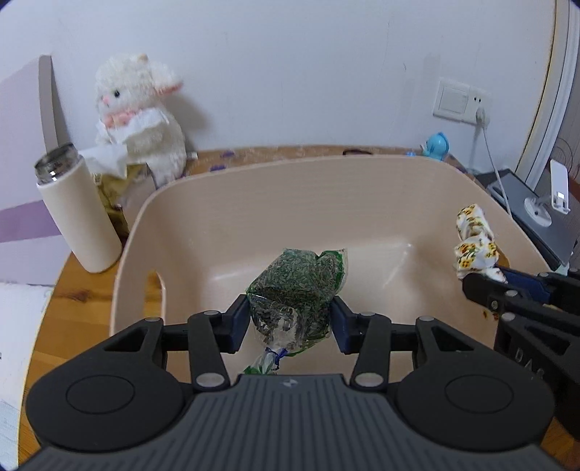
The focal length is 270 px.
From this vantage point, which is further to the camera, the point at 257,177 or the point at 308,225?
the point at 308,225

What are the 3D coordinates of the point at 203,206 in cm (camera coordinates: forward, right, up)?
(22.7, -7.6, 2.7)

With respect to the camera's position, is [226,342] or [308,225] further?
[308,225]

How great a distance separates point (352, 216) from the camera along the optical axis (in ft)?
0.919

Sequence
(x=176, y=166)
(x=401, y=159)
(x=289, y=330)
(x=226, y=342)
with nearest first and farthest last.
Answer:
(x=226, y=342), (x=289, y=330), (x=401, y=159), (x=176, y=166)

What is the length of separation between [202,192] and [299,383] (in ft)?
0.626

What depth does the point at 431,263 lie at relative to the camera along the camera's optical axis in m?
0.289

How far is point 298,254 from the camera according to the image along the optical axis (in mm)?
158

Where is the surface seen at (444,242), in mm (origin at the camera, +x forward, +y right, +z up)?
(269, 173, -6)

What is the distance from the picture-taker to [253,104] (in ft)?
1.482

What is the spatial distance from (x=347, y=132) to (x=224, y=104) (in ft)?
0.807

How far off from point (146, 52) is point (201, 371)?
0.508 meters

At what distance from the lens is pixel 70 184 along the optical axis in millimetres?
201

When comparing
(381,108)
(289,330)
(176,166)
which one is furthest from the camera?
(381,108)

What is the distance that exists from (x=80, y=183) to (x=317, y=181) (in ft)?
0.799

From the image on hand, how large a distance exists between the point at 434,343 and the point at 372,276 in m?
0.212

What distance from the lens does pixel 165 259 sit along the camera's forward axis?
0.672 feet

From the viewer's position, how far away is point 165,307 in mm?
187

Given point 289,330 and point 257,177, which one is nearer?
point 289,330

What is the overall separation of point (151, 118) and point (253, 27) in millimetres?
226

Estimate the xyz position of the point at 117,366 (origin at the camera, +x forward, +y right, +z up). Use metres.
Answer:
(0.057, -0.047, -0.035)

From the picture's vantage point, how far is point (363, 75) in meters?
0.427

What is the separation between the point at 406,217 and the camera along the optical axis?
0.293 metres
